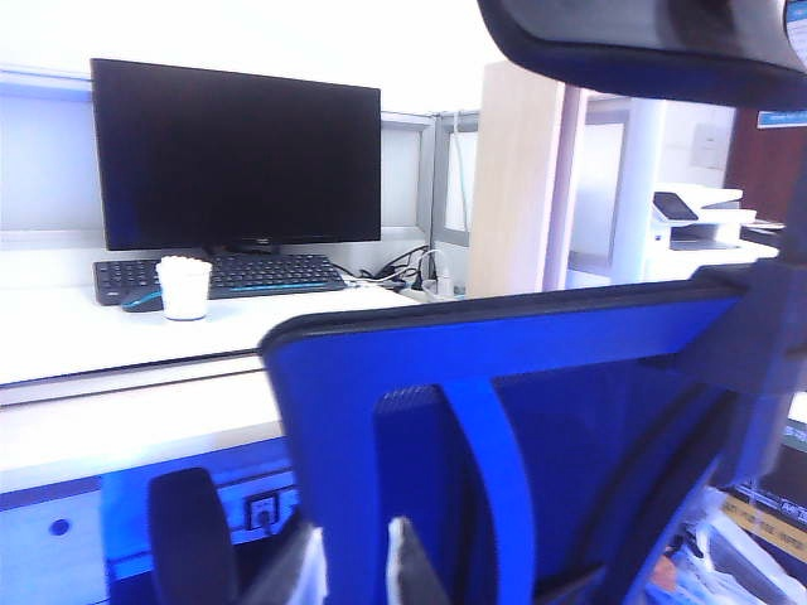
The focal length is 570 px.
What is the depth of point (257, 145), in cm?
111.9
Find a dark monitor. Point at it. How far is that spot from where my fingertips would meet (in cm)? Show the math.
Where the fingertips would meet: pixel (358, 533), depth ≈ 9.5 cm
Dark monitor: pixel (214, 158), depth ≈ 109.4 cm
Ahead = object depth − fingertip depth = 109.4 − 9.5 = 99.9 cm
Right of the fingertips ≈ -37.0 cm
Down from the fingertips ≈ -31.6 cm
Distance = √(ahead² + right² + down²) = √(99.9² + (-37.0)² + (-31.6)²) = 111.1 cm
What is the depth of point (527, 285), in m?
1.092
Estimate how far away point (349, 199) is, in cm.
122.5
